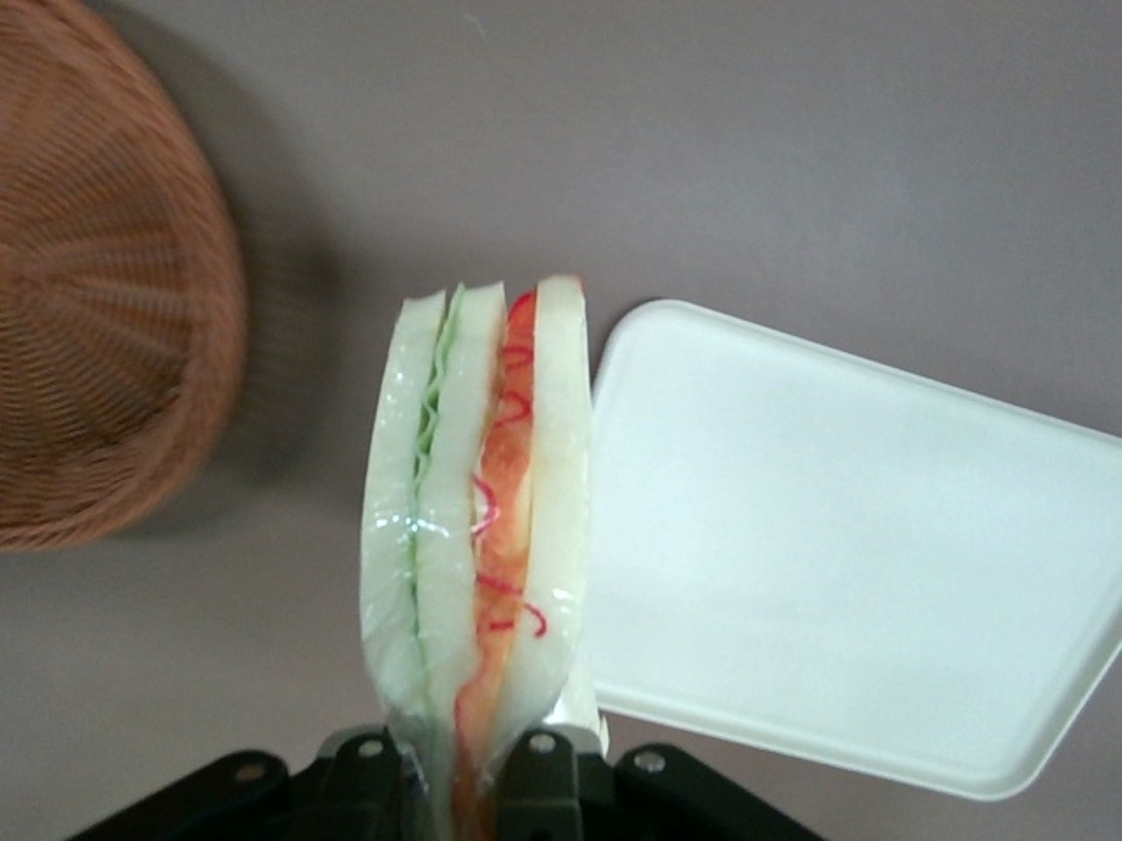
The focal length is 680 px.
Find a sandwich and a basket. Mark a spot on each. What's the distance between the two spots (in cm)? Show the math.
Sandwich: at (475, 526), depth ≈ 12.1 cm
Basket: at (88, 333), depth ≈ 36.2 cm
Difference across the image ≈ 25.0 cm
Depth difference = 36.2 − 12.1 = 24.1 cm
Total distance = √(difference across the image² + depth difference²) = √(25.0² + 24.1²) = 34.7 cm
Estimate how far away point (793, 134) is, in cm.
34.9
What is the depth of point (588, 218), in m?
0.362
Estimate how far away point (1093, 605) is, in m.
0.432
